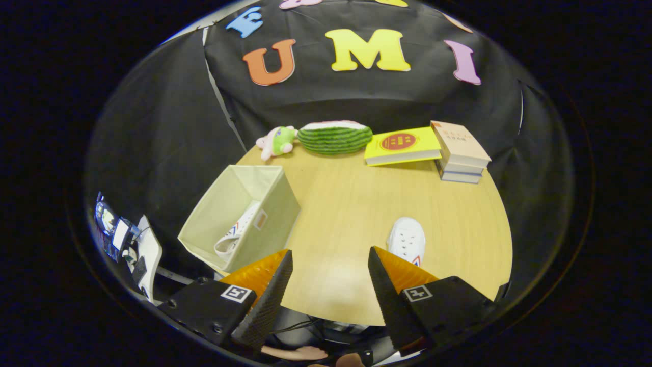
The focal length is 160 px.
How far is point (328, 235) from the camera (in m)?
0.403
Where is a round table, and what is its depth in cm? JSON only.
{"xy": [356, 204], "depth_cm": 46.8}
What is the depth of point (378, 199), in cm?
46.9
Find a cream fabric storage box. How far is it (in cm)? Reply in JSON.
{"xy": [277, 204], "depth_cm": 37.2}
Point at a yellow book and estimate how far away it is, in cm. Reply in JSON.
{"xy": [404, 146], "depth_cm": 51.4}
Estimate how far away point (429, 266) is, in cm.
28.6
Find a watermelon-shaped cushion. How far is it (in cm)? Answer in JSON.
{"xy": [334, 136], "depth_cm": 56.2}
